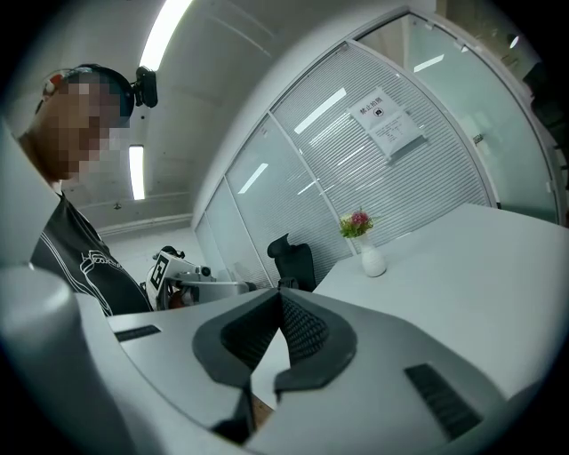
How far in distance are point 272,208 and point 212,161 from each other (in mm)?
1864

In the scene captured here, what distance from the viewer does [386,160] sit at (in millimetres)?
835

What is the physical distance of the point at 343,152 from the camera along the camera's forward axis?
103.4 centimetres

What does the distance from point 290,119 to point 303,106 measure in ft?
0.68

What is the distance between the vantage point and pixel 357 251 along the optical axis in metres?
1.08

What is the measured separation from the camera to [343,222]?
2.030 feet

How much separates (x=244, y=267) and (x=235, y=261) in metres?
0.29

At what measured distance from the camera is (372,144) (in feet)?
2.86

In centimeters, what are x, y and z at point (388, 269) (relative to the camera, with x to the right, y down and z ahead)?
(53.1, 22.8, 55.3)

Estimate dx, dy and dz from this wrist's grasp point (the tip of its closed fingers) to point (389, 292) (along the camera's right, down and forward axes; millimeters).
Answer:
(419, 210, 294)

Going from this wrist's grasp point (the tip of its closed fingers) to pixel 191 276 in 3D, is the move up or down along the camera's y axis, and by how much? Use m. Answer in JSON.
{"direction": "down", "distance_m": 0.040}

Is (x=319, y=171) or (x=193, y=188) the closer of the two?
(x=319, y=171)

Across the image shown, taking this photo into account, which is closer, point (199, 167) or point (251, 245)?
point (251, 245)

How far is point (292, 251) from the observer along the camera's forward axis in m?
1.35

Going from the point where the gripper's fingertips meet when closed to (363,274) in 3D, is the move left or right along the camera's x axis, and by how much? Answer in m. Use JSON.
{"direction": "right", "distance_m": 0.473}

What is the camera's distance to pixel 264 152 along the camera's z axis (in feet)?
5.25

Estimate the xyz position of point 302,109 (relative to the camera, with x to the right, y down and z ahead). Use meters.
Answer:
(0.219, -1.221, 1.168)

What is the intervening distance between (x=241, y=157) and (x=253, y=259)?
162.7 cm

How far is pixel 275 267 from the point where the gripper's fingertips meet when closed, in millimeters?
1836

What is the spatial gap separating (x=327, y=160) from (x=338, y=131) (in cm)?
28.1

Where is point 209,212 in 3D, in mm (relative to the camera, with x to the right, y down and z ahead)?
(-1693, -267, 2902)

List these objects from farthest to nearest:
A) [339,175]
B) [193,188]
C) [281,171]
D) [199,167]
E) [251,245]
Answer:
[193,188] → [199,167] → [251,245] → [281,171] → [339,175]

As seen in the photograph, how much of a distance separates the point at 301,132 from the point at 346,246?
1227 mm

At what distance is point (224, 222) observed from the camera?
2503 mm

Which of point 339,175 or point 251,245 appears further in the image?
point 251,245

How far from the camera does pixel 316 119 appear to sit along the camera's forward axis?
1.11 meters

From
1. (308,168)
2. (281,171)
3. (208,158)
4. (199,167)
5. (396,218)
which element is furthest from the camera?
(199,167)
